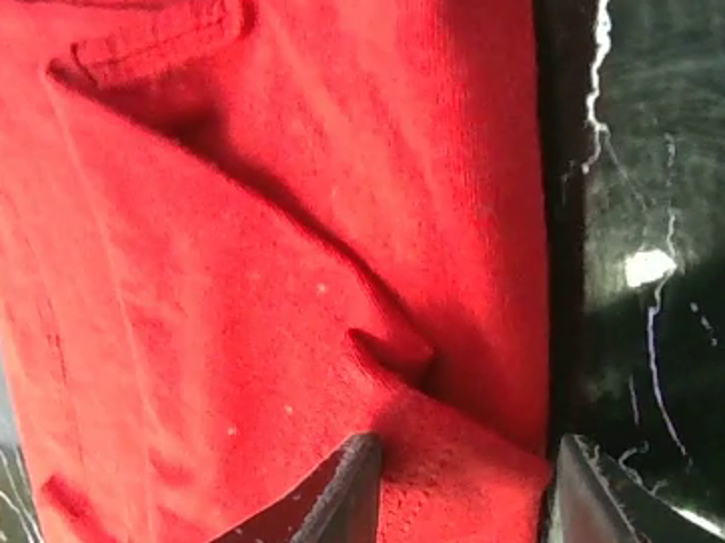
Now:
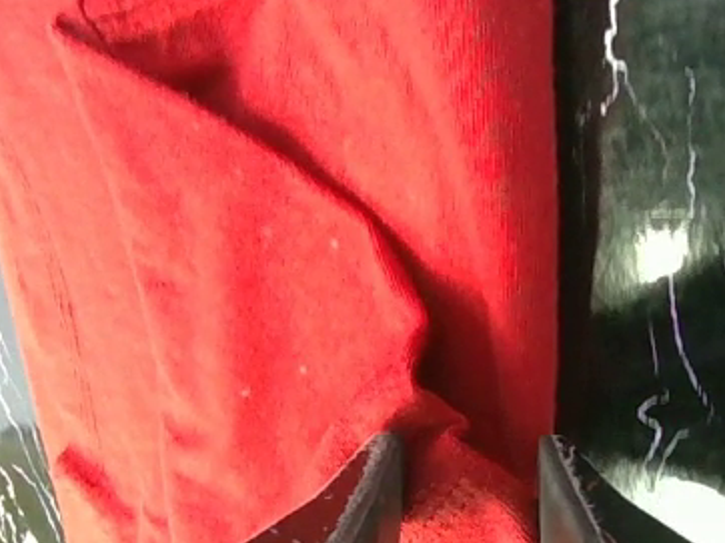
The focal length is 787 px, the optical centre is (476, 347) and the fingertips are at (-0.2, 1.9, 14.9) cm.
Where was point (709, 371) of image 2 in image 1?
[687, 425]
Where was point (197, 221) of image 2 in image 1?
[185, 263]
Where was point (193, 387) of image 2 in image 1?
[179, 424]
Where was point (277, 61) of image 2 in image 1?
[267, 111]
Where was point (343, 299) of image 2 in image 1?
[330, 343]
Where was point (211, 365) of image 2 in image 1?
[198, 403]
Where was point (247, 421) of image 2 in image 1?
[233, 459]
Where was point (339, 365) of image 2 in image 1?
[325, 406]
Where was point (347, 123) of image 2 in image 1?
[336, 174]
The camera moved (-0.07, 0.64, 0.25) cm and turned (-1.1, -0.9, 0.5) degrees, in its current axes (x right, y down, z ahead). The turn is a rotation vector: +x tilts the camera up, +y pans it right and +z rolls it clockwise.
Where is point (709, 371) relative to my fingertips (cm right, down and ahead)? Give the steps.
Match in image 1: (687, 425)
Lens distortion: small
Without the rotation = (687, 425) rotated by (1.1, 0.9, -0.5) degrees = (701, 408)
Parallax in y = 408 - 371 = 37 px
Pixels from centre = 408 - 347 = 61 px
Depth = (focal length × move down - pixels from centre × move ahead) / parallax = (787 × 0.64 - 61 × 0.25) / 37 = (503.68 - 15.25) / 37 = 488.43 / 37 = 13.2 cm
Right of the camera = (x - centre x) × depth / focal length = (709 - 476) × 13.2 / 787 = 3.9 cm
Down from the camera = (y - centre y) × depth / focal length = (371 - 347) × 13.2 / 787 = 0.4 cm
Offset = (right, down, depth) - fingertips = (3.9, 0.4, 13.2) - (-0.2, 1.9, 14.9) = (4.1, -1.5, -1.7) cm
Would closing now pinch that exact spot? no
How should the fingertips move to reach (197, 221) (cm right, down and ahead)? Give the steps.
Match in image 1: (185, 263)
Lens distortion: small
Without the rotation = (185, 263) rotated by (1.1, 0.9, -0.5) degrees = (198, 251)
Parallax in y = 251 - 221 = 30 px
Pixels from centre = 251 - 347 = -96 px
Depth = (focal length × move down - pixels from centre × move ahead) / parallax = (787 × 0.64 - (-96) × 0.25) / 30 = (503.68 - (-24)) / 30 = 527.68 / 30 = 17.6 cm
Right of the camera = (x - centre x) × depth / focal length = (197 - 476) × 17.6 / 787 = -6.2 cm
Down from the camera = (y - centre y) × depth / focal length = (221 - 347) × 17.6 / 787 = -2.8 cm
Offset = (right, down, depth) - fingertips = (-6.2, -2.8, 17.6) - (-0.2, 1.9, 14.9) = (-6.0, -4.7, 2.7) cm
Would closing now pinch that exact spot? no
